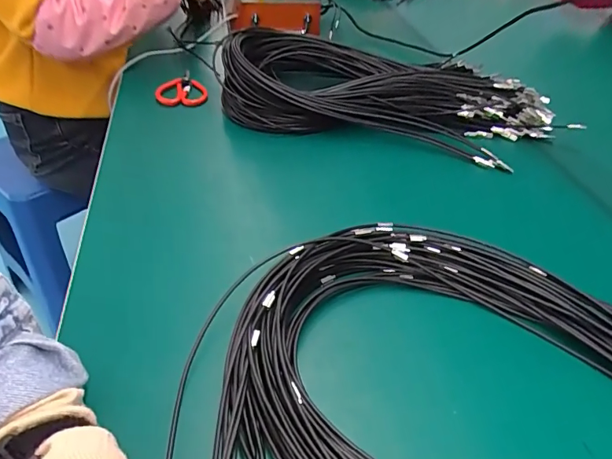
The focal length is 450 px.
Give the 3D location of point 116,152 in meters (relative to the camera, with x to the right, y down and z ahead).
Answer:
(-0.413, -0.167, 0.979)

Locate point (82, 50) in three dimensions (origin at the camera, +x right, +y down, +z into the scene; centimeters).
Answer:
(-35.2, -28.3, 70.8)

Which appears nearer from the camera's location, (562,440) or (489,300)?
(562,440)

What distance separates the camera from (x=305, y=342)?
394mm

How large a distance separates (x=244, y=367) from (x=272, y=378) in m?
0.024

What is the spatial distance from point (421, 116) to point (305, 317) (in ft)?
1.302

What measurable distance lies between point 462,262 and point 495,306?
5.2 centimetres

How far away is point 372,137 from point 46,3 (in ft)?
1.700

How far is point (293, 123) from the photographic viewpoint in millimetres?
662

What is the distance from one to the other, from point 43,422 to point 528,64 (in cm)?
124.4

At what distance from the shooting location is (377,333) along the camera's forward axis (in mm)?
411

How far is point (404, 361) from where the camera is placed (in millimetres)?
395

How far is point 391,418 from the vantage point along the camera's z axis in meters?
0.375

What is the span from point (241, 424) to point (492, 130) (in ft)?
1.893

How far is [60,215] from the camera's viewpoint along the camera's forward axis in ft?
3.795

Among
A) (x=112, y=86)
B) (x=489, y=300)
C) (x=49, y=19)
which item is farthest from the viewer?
(x=112, y=86)

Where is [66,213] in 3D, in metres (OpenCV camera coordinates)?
(-0.620, -0.042, 1.161)

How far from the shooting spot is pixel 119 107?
2.872 ft

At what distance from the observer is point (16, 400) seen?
0.927 feet

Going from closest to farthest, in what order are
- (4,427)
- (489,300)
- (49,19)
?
1. (4,427)
2. (489,300)
3. (49,19)

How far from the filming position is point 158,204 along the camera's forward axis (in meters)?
1.033

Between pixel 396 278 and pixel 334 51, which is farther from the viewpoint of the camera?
pixel 334 51

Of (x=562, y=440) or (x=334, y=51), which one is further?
(x=334, y=51)
